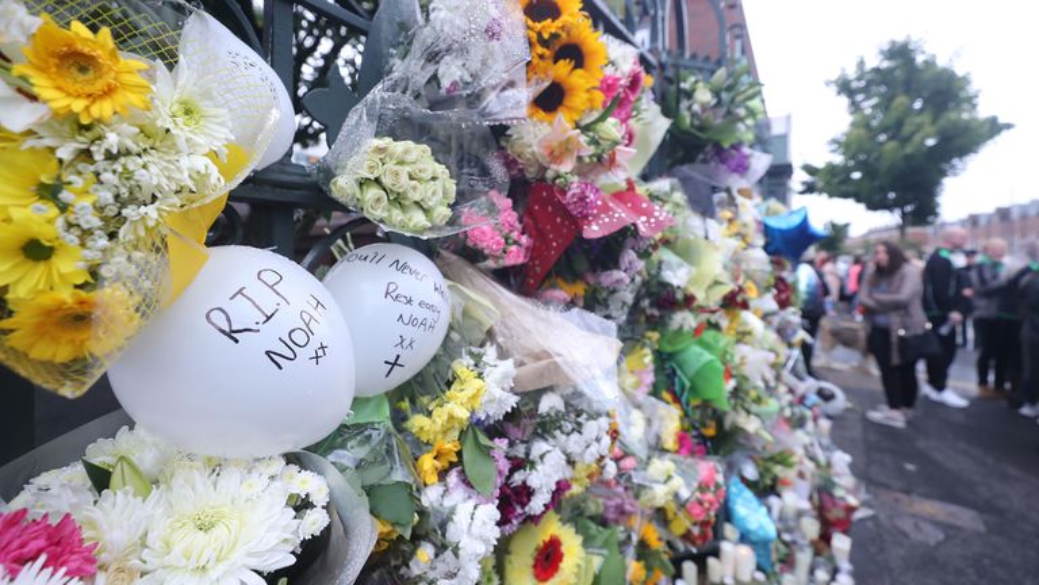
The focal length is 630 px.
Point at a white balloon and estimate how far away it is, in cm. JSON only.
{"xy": [241, 360], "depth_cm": 68.5}
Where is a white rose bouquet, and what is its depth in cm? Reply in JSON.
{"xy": [398, 186], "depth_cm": 86.9}
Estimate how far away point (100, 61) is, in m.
0.587
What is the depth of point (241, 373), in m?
0.685
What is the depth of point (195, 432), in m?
0.693
